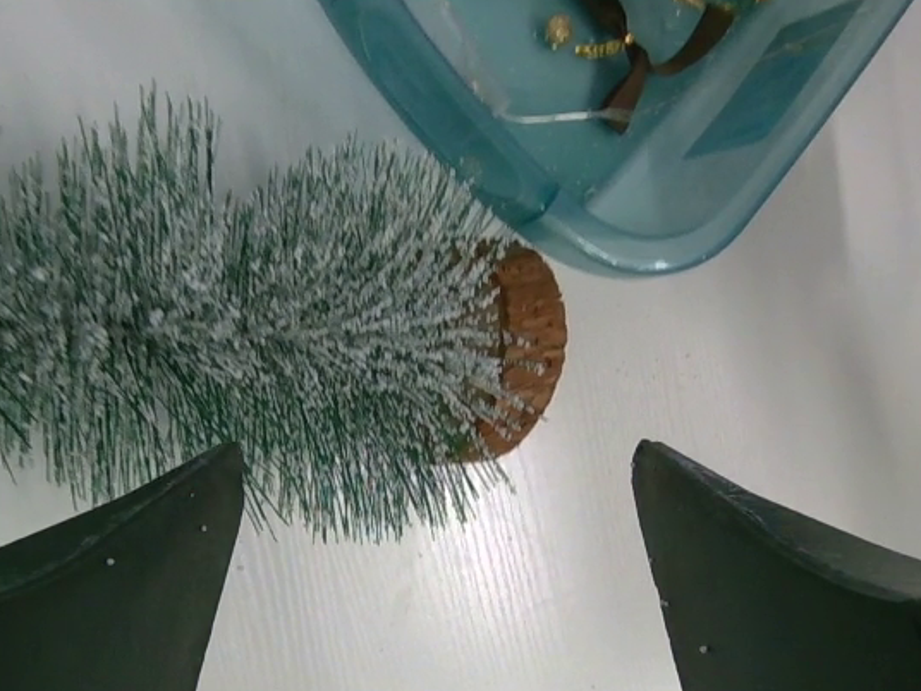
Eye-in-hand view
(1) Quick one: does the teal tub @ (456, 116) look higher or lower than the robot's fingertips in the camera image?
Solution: higher
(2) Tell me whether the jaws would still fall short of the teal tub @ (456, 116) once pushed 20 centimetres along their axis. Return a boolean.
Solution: false
